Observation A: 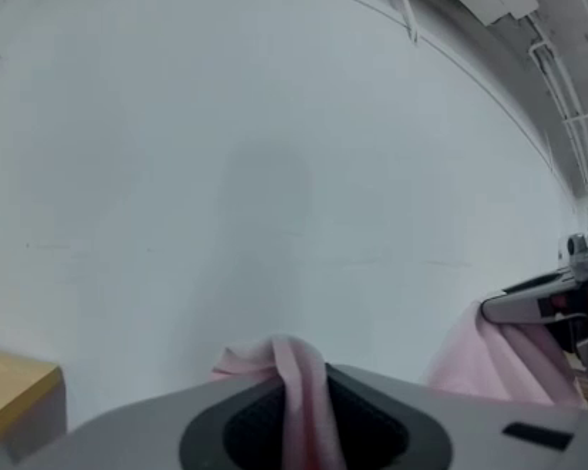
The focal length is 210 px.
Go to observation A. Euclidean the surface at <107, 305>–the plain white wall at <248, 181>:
40.8 cm
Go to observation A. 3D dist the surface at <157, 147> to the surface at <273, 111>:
28.2 cm
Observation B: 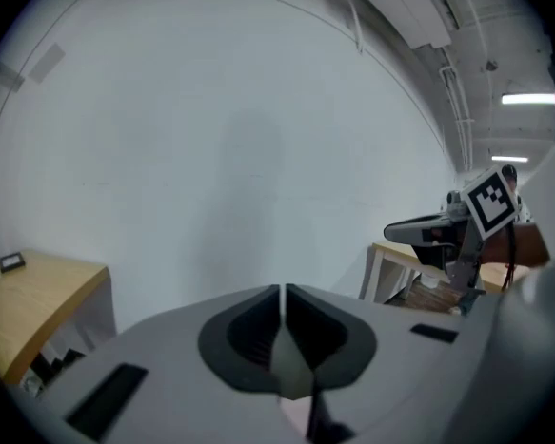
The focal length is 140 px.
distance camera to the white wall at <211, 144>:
38.4 cm
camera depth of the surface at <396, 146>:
71.7 cm
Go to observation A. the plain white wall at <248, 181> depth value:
47.3 cm
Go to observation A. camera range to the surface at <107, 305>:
35.9 cm
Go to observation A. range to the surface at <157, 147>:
41.6 cm
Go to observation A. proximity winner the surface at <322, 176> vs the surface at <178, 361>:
the surface at <178, 361>
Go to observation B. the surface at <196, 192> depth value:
40.1 cm
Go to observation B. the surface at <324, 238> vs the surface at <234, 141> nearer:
the surface at <234, 141>
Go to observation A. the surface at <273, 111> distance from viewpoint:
50.3 cm
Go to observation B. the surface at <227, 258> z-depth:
48.0 cm
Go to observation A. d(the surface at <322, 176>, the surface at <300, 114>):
17.1 cm
